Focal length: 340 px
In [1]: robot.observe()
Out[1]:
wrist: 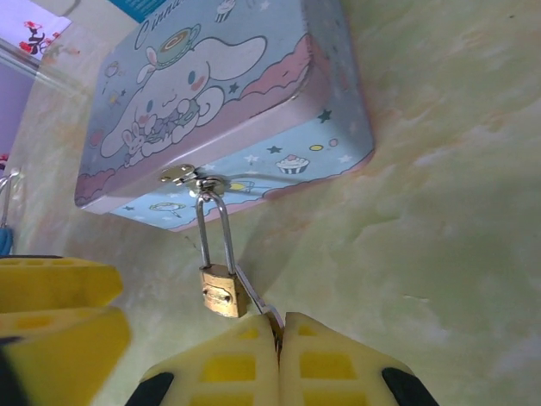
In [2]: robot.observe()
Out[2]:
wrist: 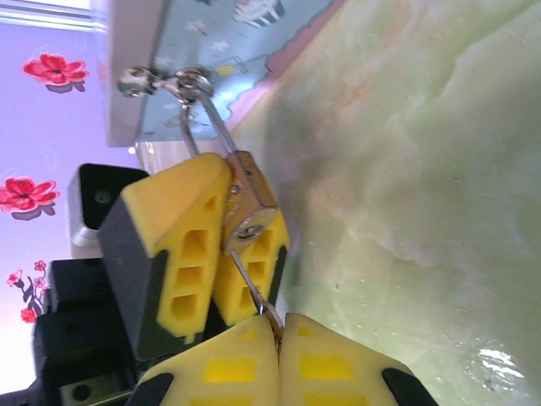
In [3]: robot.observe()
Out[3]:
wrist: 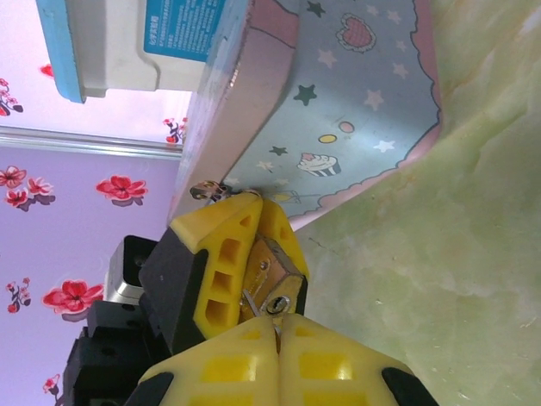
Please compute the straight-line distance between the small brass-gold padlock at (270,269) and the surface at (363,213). 8.6 cm
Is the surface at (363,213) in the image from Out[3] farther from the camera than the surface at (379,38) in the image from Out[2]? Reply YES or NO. YES
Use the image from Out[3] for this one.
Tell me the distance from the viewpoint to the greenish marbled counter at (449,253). 13.9 cm
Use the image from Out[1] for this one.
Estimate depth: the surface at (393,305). 15.3 cm
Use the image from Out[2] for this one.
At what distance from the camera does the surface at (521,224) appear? 7.4 cm
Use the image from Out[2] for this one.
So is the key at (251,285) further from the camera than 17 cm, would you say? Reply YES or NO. NO
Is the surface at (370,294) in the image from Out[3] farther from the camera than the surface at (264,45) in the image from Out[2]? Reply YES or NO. YES
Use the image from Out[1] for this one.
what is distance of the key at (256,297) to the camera 19.1 cm
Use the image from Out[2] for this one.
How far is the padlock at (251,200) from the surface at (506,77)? 7.3 cm
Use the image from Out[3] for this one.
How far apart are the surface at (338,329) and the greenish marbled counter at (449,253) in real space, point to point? 9.8 cm
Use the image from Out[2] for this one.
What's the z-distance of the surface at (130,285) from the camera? 11.4 cm
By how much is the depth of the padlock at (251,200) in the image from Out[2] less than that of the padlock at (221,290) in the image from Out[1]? 8.4 cm
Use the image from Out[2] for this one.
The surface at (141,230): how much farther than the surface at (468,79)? 2.9 cm
